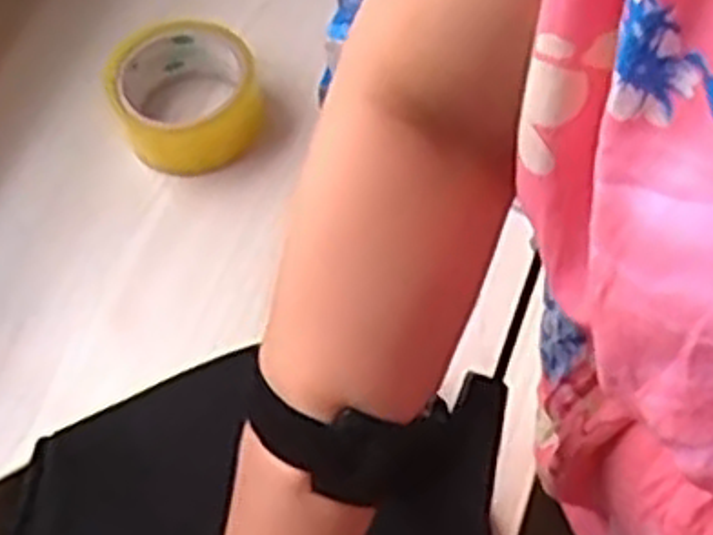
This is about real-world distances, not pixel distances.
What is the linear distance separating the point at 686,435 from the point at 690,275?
71 mm

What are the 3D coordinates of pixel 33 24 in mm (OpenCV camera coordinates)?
(-244, -184, 849)

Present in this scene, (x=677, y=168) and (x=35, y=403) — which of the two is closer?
(x=677, y=168)

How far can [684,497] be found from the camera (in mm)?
422

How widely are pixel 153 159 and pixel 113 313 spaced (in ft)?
0.345

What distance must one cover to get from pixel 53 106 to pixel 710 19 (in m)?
0.616

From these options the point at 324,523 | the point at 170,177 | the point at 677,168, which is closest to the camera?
the point at 677,168

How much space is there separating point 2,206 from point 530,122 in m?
0.508

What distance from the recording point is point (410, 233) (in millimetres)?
398

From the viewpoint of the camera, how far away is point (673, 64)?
11.26 inches

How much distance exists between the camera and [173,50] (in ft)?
2.512

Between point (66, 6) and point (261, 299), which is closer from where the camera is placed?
point (261, 299)

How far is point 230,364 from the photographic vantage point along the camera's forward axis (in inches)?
24.65

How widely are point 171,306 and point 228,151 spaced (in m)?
0.116

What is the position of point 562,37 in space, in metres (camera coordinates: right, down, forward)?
(0.061, -0.068, 0.316)

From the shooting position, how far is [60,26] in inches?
33.37

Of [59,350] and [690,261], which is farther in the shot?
[59,350]

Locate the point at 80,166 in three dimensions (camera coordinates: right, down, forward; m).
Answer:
(-0.191, -0.070, 0.774)

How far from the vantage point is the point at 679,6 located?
10.74 inches

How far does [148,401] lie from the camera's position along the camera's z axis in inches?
24.14

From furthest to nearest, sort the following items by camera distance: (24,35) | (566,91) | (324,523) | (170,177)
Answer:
1. (24,35)
2. (170,177)
3. (324,523)
4. (566,91)

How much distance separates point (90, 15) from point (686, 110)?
0.644 m

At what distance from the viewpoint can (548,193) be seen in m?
0.372
